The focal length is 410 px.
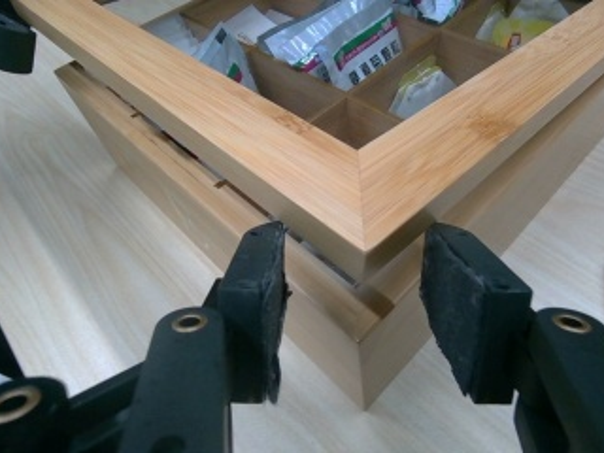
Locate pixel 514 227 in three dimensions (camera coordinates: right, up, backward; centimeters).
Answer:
(10.0, 0.0, -18.8)

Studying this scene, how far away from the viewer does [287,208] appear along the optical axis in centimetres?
9.4

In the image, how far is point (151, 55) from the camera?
160 mm

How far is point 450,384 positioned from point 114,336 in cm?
16.2

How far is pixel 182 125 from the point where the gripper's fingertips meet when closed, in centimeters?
6.0

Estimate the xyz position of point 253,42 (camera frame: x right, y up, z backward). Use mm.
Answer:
(-31, 119, -265)

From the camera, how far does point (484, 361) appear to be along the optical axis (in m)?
0.072

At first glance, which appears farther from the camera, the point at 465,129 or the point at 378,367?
the point at 378,367

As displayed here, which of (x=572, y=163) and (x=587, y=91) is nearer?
(x=587, y=91)

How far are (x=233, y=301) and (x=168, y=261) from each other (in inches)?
6.87

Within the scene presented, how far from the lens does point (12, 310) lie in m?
0.227

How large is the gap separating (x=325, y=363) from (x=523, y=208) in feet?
0.363

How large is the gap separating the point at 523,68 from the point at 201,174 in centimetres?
12.2

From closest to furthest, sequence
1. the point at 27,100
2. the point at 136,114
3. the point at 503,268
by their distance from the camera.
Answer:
the point at 503,268
the point at 136,114
the point at 27,100

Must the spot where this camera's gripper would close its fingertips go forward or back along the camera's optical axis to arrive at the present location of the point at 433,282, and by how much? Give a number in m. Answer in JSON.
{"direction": "back", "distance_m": 0.022}

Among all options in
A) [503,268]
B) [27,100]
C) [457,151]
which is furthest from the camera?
[27,100]

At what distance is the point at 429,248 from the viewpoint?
91 millimetres

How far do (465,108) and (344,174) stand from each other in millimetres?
48

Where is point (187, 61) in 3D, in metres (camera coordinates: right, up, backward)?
(-0.042, 0.061, -0.153)

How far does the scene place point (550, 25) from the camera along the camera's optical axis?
215 millimetres

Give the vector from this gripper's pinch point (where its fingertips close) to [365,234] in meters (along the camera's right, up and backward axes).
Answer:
(0.000, 0.005, 0.028)

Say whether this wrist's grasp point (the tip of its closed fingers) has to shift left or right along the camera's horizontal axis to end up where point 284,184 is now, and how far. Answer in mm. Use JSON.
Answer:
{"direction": "left", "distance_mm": 17}

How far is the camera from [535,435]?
2.49 inches

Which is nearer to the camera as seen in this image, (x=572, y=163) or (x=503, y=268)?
(x=503, y=268)

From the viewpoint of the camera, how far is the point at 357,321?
11.5cm

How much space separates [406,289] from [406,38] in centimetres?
16.8

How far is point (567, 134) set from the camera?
16.6 cm
